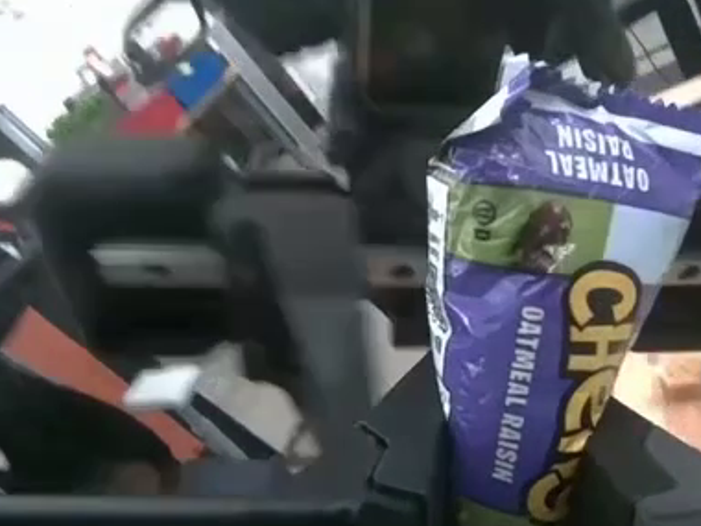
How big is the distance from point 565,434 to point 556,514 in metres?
0.013

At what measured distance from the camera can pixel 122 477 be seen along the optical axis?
5.082 feet

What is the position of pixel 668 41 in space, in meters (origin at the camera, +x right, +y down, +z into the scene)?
(0.577, -0.402, 1.024)

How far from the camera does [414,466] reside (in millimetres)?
64

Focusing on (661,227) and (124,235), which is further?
(124,235)

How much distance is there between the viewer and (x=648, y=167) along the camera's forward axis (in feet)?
0.212

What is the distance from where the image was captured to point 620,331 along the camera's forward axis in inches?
2.70

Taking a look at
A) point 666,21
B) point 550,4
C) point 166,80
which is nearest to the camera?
point 550,4

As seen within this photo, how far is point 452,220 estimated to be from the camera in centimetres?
6.9

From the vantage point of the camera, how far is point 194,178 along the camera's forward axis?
0.472 feet

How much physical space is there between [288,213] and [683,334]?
12.4 centimetres

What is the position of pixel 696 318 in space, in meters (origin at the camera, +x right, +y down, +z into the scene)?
(0.103, 0.016, 0.167)

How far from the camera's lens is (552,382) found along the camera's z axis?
0.071m

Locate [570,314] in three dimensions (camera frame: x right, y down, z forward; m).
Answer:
(0.026, 0.006, 0.068)

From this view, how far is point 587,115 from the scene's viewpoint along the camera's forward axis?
0.066m

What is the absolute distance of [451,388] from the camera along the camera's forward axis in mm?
76

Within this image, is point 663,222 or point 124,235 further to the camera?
point 124,235

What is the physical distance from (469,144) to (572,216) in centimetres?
1.4

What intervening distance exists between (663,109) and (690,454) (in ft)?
0.132

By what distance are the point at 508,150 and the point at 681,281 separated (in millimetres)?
126

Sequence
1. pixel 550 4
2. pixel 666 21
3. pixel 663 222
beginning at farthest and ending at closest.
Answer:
1. pixel 666 21
2. pixel 550 4
3. pixel 663 222

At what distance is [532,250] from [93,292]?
122 millimetres

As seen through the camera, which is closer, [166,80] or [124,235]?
[124,235]
